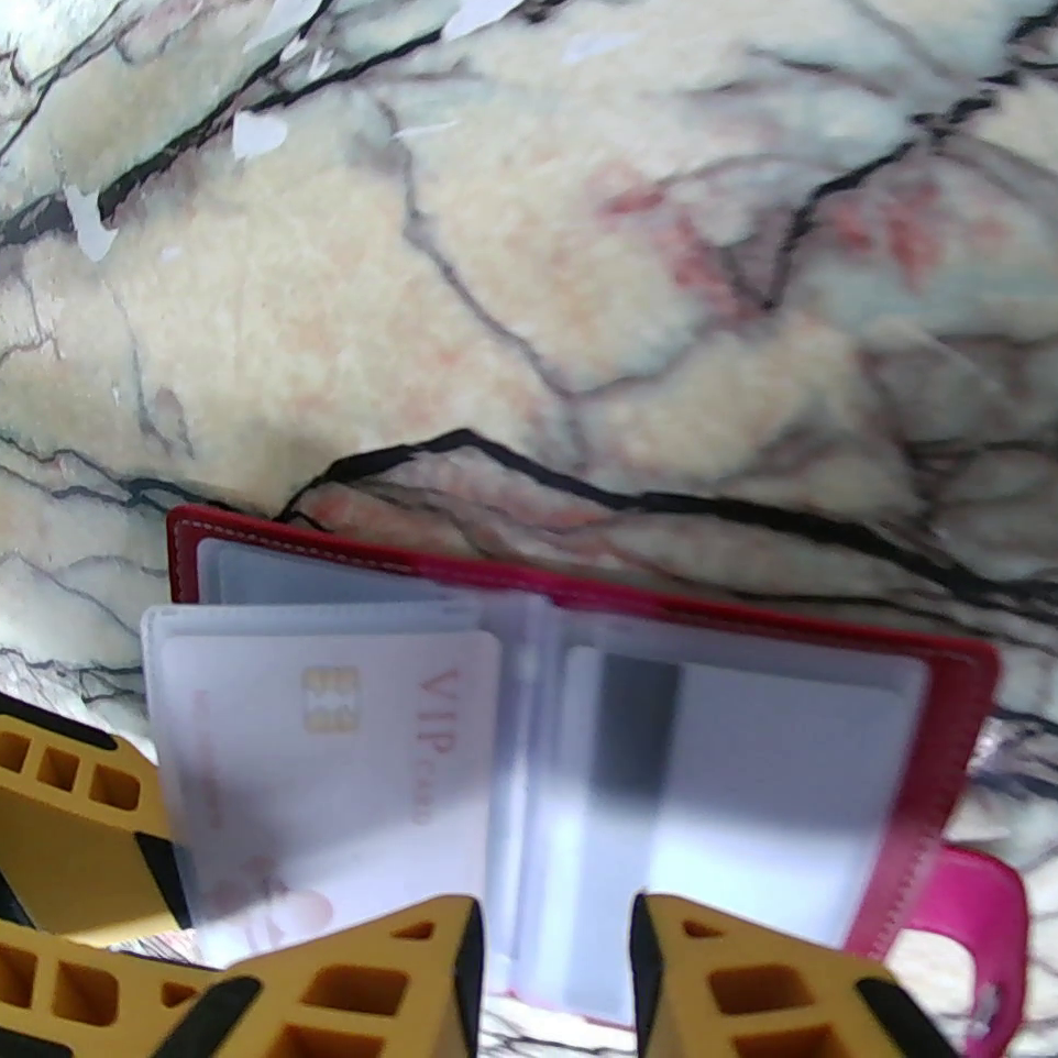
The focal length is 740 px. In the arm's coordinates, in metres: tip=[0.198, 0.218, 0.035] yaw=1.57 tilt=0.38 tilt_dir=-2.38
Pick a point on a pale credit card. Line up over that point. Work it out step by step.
Pale credit card: at (321, 767)
Spot straight below the gripper: (621, 769)
Offset right in the image ≈ -0.045 m
Offset up in the image ≈ 0.003 m
Image right, in the arm's axes = (cos(yaw), sin(yaw)) = (cos(1.57), sin(1.57)) = (0.001, 1.000)
Image up, in the arm's axes = (-sin(yaw), cos(yaw)) = (-1.000, 0.001)
Move = offset right * image right + offset up * image up = -0.045 * (0.001, 1.000) + 0.003 * (-1.000, 0.001) = (-0.003, -0.045) m
New position = tip + move = (0.198, 0.218) + (-0.003, -0.045) = (0.195, 0.173) m
Length of the move = sqrt((-0.003)^2 + (-0.045)^2) = 0.045 m
Lined up before the move (within 0.02 m)? 0.045 >= 0.02, so no
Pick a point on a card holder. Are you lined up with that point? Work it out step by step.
Card holder: at (673, 742)
Spot straight below the gripper: (621, 769)
Offset right in the image ≈ 0.008 m
Offset up in the image ≈ 0.005 m
Image right, in the arm's axes = (cos(yaw), sin(yaw)) = (cos(1.57), sin(1.57)) = (0.001, 1.000)
Image up, in the arm's axes = (-sin(yaw), cos(yaw)) = (-1.000, 0.001)
Move = offset right * image right + offset up * image up = 0.008 * (0.001, 1.000) + 0.005 * (-1.000, 0.001) = (-0.005, 0.008) m
New position = tip + move = (0.198, 0.218) + (-0.005, 0.008) = (0.193, 0.226) m
Length of the move = sqrt((-0.005)^2 + 0.008^2) = 0.009 m
Lined up (within 0.02 m)? 0.009 < 0.02, so yes
